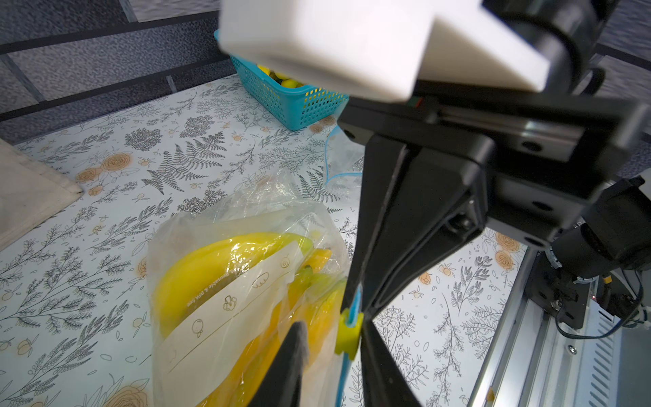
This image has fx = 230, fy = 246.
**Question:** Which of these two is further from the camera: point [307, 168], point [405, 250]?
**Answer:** Point [307, 168]

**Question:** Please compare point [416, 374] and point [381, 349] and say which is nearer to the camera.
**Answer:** Point [381, 349]

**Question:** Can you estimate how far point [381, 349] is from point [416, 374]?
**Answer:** 24.5 centimeters

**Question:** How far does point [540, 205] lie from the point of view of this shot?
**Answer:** 9.0 centimeters

